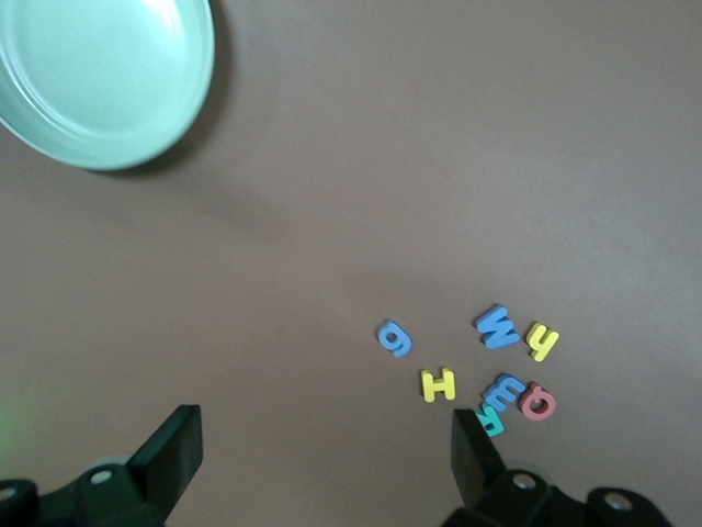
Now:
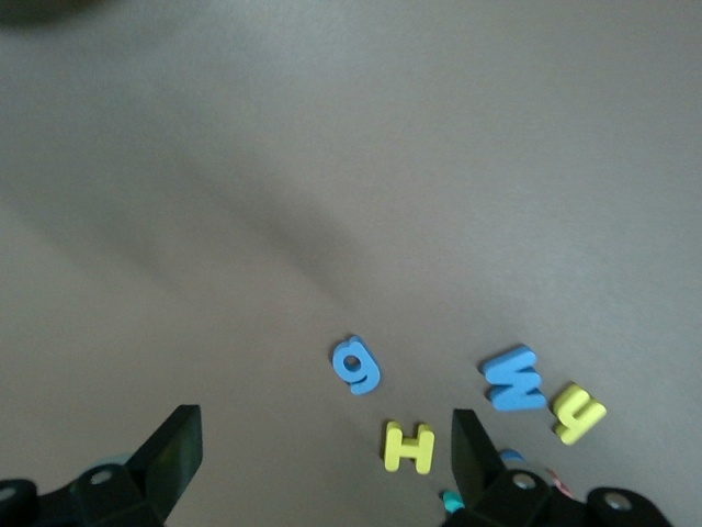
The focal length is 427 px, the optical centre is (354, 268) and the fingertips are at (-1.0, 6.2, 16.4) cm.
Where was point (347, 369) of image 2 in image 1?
[389, 341]
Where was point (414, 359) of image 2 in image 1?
[430, 327]
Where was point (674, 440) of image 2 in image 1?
[606, 345]
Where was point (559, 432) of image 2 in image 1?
[533, 354]
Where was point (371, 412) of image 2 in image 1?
[409, 366]
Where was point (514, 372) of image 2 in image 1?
[496, 322]
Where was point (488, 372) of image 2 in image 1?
[479, 326]
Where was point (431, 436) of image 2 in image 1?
[451, 374]
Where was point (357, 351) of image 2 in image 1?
[393, 329]
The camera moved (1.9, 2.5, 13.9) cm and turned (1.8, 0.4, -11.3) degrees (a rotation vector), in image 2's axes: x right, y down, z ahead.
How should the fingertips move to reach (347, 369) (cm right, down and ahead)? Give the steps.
Same point in image 1: (389, 341)
Lens distortion: small
Corrected for the turn = (389, 341) rotated by (-1.8, -0.4, 11.3) degrees = (370, 360)
Parallax in x = 370 - 347 = 23 px
Pixels from centre = 370 - 354 = 16 px
Depth = (focal length * move right - pixels from centre * move ahead) / parallax = (427 * 1.9 - 16 * 13.9) / 23 = (811.3 - 222.4) / 23 = 588.9 / 23 = 25.6 cm
Right of the camera = (x - centre x) * depth / focal length = (347 - 354) * 25.6 / 427 = -0.4 cm
Down from the camera = (y - centre y) * depth / focal length = (369 - 268) * 25.6 / 427 = 6.1 cm
From the fingertips = (right, down, depth) - fingertips = (-0.4, 6.1, 25.6) - (-1.0, 6.2, 16.4) = (0.6, -0.1, 9.2) cm
Between the fingers? no
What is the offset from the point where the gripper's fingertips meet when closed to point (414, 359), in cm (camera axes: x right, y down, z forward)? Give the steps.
Same point in image 1: (430, 327)
Lens distortion: small
Corrected for the turn = (430, 327) rotated by (-1.8, -0.4, 11.3) degrees = (413, 354)
Parallax in y = 354 - 359 = -5 px, too small to triangulate
Depth by eye: about 26.3 cm
Right of the camera = (x - centre x) * depth / focal length = (414 - 354) * 26.3 / 427 = 3.7 cm
Down from the camera = (y - centre y) * depth / focal length = (359 - 268) * 26.3 / 427 = 5.6 cm
From the fingertips = (right, down, depth) - fingertips = (3.7, 5.6, 26.3) - (-1.0, 6.2, 16.4) = (4.7, -0.6, 9.9) cm
Between the fingers? no
